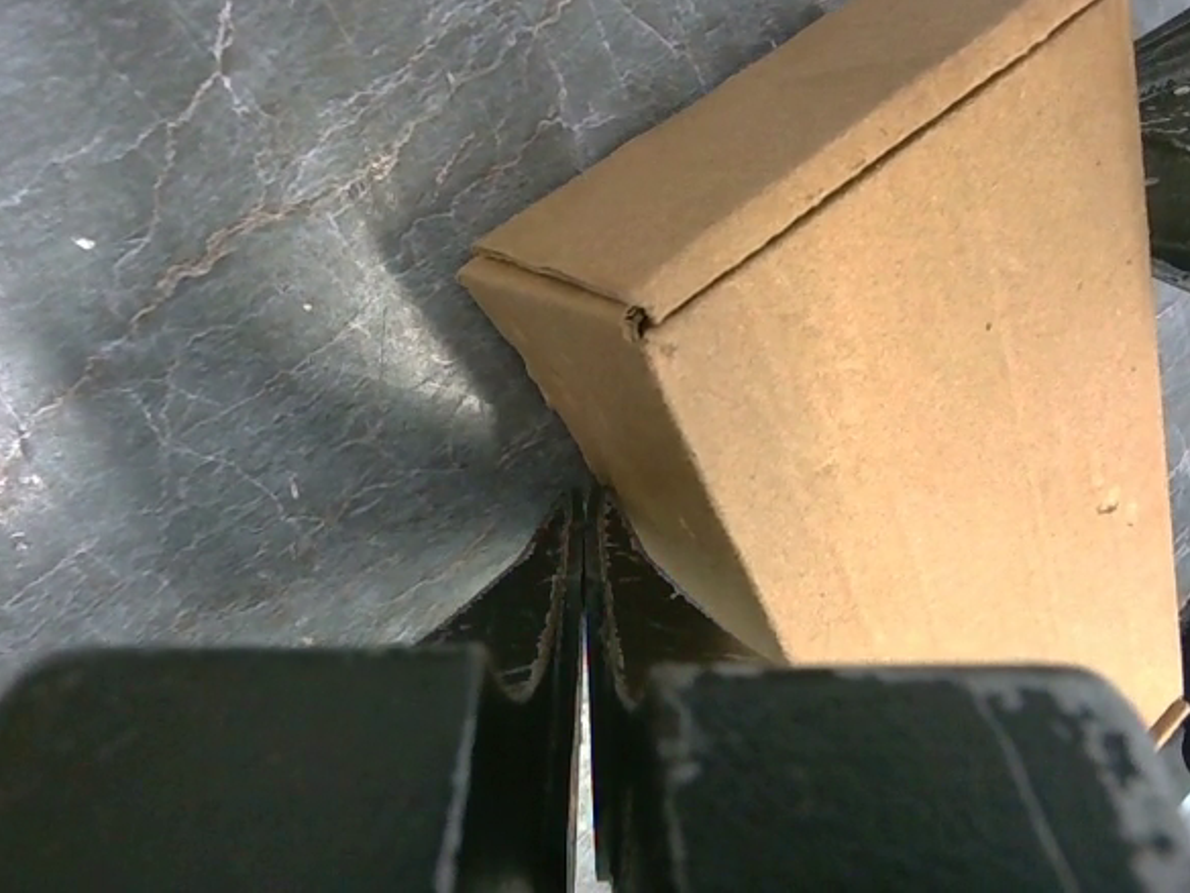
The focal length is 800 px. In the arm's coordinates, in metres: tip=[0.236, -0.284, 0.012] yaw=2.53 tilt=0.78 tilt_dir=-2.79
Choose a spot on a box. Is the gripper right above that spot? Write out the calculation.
Box: at (834, 321)
Spot straight below the gripper: (582, 510)
Offset right in the picture ≈ 0.010 m
Offset up in the picture ≈ 0.042 m
Picture right, in the arm's axes = (cos(yaw), sin(yaw)) = (cos(2.53), sin(2.53)) = (-0.819, 0.574)
Picture up, in the arm's axes = (-sin(yaw), cos(yaw)) = (-0.574, -0.819)
Move = offset right × picture right + offset up × picture up = 0.010 × (-0.819, 0.574) + 0.042 × (-0.574, -0.819) = (-0.032, -0.029) m
New position = tip + move = (0.236, -0.284) + (-0.032, -0.029) = (0.204, -0.313) m
Distance to move = √((-0.032)² + (-0.029)²) = 0.043 m
Lined up (within 0.02 m)? 0.043 ≥ 0.02, so no
